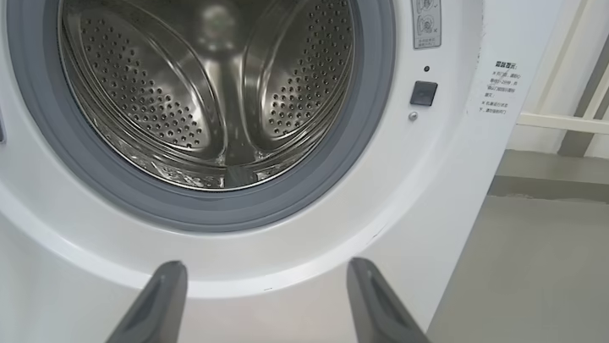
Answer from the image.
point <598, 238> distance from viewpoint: 123.6 cm
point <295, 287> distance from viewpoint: 48.1 cm
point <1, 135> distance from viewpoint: 36.2 cm
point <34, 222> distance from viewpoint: 40.3 cm
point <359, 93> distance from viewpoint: 41.1 cm
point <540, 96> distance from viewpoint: 146.0 cm
